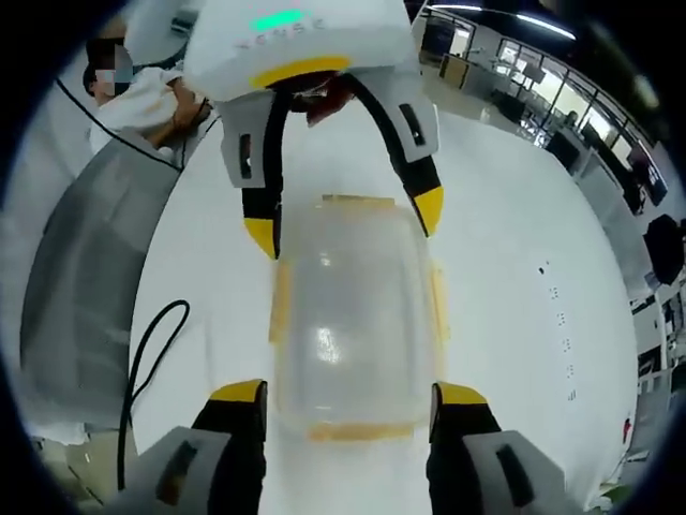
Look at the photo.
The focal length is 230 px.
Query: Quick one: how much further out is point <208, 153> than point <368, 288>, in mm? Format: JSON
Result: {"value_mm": 104}
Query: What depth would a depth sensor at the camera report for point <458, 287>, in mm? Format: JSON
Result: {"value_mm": 233}
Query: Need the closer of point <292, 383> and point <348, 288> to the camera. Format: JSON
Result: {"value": "point <292, 383>"}
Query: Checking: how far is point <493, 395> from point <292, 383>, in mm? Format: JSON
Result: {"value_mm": 211}
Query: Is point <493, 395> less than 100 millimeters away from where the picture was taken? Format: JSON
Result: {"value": false}
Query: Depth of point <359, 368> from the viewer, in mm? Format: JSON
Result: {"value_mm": 192}
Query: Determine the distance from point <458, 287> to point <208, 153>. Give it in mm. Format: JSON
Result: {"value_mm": 475}
